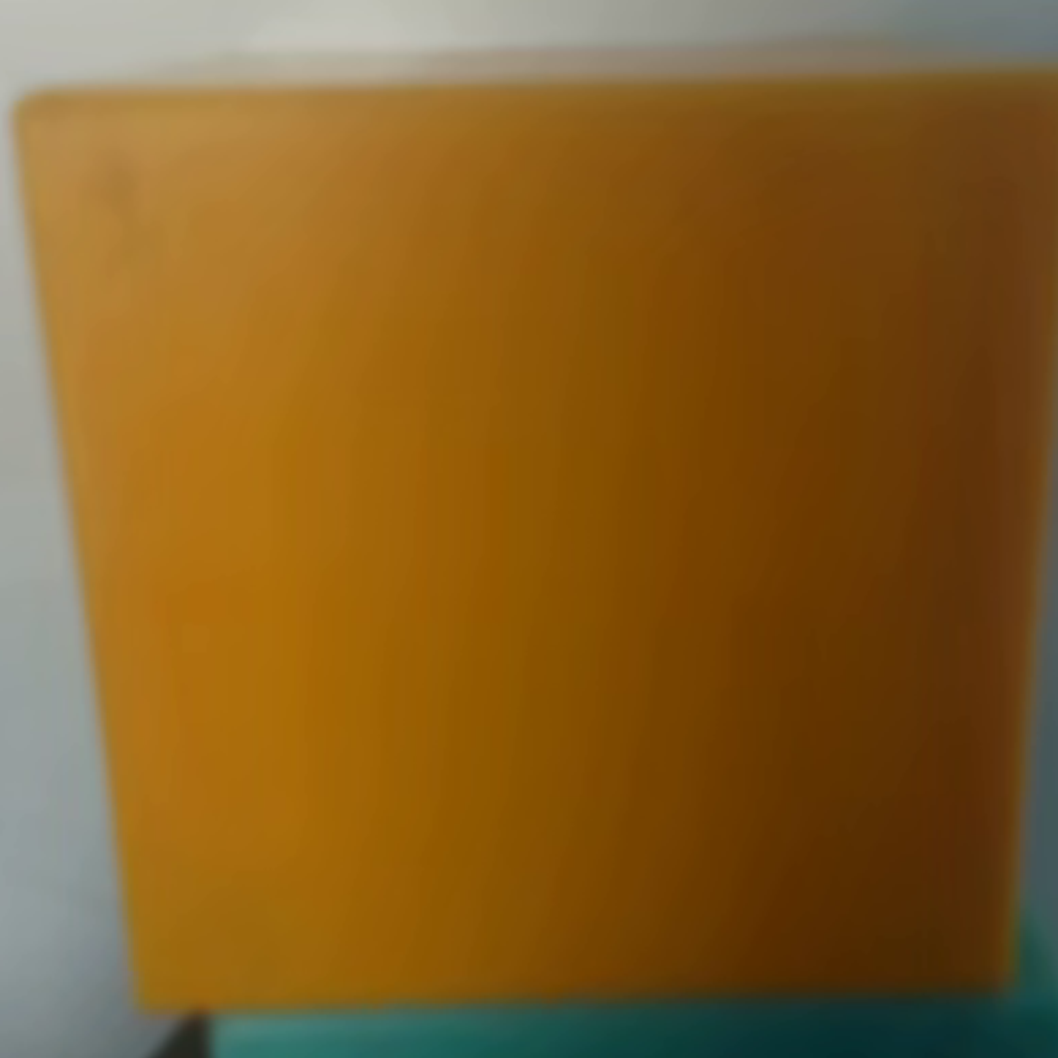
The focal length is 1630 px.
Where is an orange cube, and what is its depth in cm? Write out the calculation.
Position in the image: (556, 436)
Endpoints: (79, 542), (1039, 517)
Size in the image = √((1039 - 79)² + (542 - 517)²) = 960 px
Real size ≈ 4.6 cm
Depth = focal length · real size / size in the image = 1630 · 4.6 / 960 = 7.8 cm
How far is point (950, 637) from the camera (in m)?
0.081
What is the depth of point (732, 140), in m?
0.072
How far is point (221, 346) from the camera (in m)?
0.075
